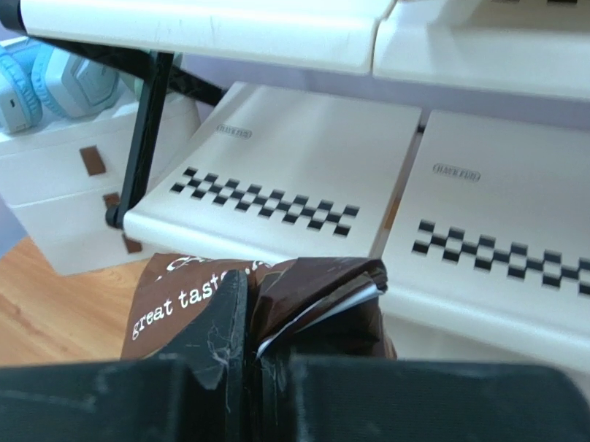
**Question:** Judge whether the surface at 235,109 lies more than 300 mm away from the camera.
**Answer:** yes

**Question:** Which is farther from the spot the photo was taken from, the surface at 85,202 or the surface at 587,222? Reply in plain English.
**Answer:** The surface at 85,202 is further.

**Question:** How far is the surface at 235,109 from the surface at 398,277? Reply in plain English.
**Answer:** Approximately 290 mm.

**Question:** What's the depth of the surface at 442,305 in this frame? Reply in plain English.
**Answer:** It's about 355 mm away.

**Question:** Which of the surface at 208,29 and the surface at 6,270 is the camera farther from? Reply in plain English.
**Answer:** The surface at 6,270.

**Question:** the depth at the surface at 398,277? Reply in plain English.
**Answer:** 372 mm, roughly.

